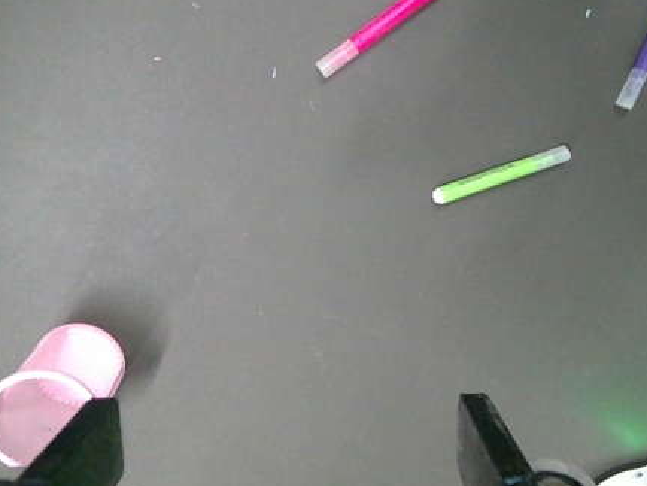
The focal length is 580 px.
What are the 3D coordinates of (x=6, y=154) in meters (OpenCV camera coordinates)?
(-0.270, -0.076, 0.488)

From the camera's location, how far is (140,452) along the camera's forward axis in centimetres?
58.1

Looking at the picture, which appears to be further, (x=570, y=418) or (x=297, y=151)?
(x=570, y=418)

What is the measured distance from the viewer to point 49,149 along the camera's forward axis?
0.49m

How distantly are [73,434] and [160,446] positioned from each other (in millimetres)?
488

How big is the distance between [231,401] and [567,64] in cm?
44.9

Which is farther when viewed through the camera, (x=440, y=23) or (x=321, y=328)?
(x=321, y=328)

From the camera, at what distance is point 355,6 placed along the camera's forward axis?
1.583 feet

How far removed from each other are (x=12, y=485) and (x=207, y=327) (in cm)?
44.1

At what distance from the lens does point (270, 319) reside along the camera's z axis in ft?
1.82

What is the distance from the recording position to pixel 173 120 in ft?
1.62

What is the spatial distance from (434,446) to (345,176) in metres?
0.30

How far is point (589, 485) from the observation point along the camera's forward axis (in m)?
0.65

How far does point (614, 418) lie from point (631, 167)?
0.27 meters

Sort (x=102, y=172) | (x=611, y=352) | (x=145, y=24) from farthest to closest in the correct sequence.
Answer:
1. (x=611, y=352)
2. (x=102, y=172)
3. (x=145, y=24)

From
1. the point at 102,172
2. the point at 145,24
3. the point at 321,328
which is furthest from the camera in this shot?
the point at 321,328

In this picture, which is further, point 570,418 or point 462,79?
point 570,418

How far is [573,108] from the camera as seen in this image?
0.53 meters

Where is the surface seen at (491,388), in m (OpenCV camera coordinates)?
(0.173, 0.149, 0.600)

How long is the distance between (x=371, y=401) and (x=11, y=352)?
0.35 meters

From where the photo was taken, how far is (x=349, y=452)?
60.5 centimetres

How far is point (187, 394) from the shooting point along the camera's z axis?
1.864 feet

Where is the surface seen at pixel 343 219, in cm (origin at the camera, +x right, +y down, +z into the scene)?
(1.9, -2.2, 53.4)
